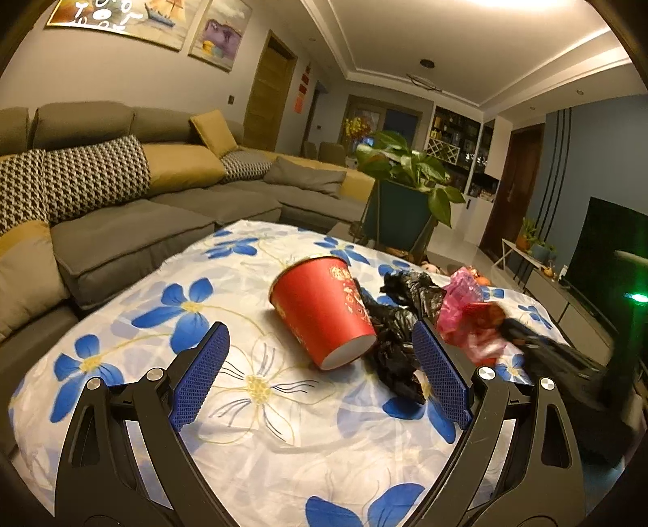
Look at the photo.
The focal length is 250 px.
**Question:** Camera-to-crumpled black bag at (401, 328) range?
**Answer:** 19.9 centimeters

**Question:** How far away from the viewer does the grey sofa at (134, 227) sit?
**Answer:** 61.9 centimeters

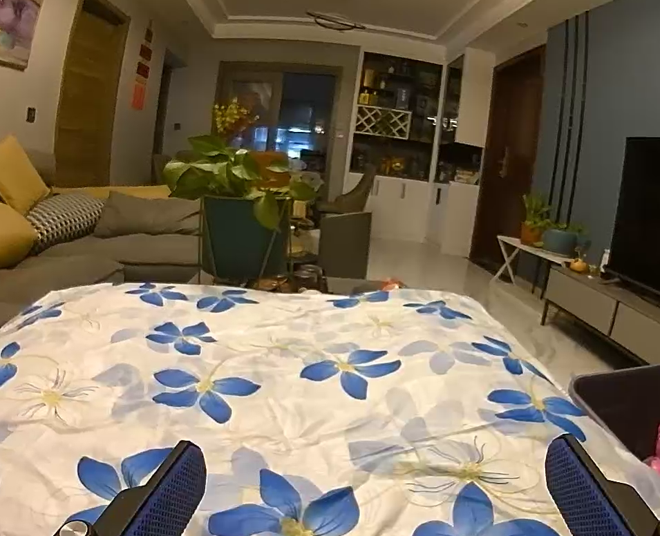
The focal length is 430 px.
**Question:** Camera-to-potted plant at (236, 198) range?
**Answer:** 73.5 centimeters

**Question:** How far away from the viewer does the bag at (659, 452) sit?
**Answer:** 36.2 centimeters

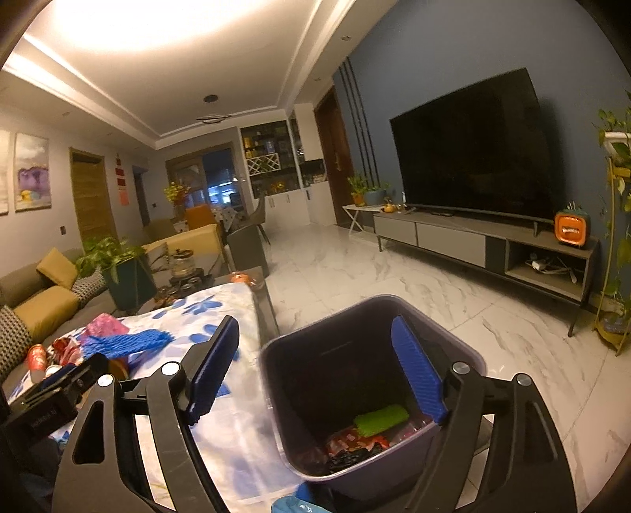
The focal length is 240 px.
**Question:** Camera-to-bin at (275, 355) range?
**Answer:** 34.3 centimeters

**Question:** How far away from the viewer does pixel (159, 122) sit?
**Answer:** 321.7 centimeters

